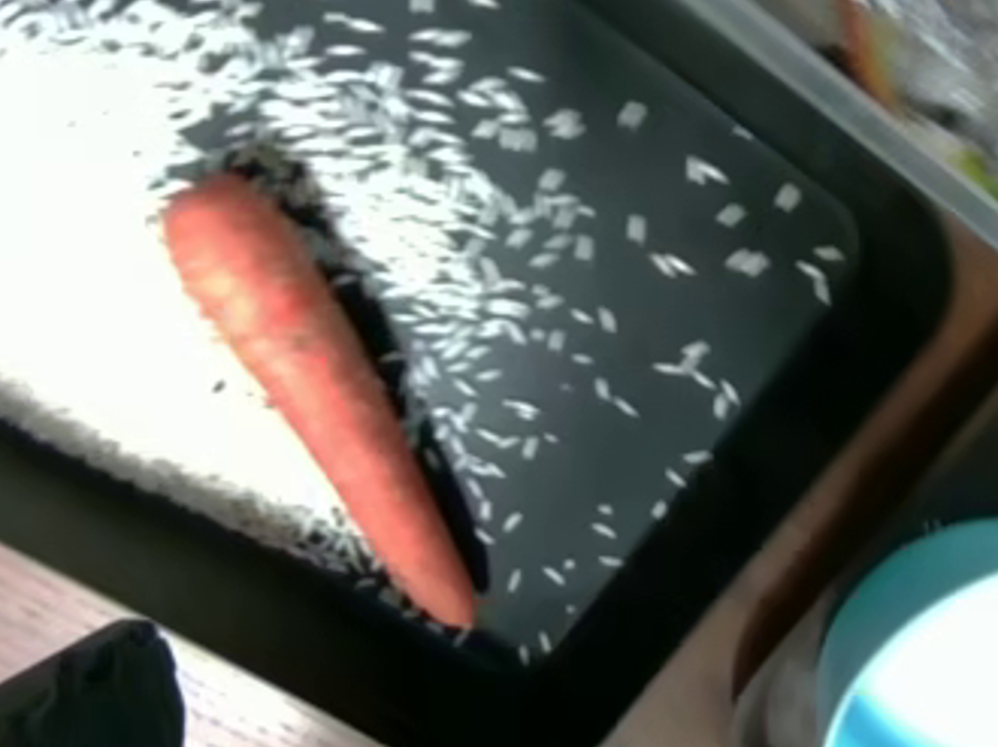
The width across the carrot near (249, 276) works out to twenty-three millimetres.
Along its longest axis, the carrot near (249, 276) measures one hundred twenty-three millimetres.
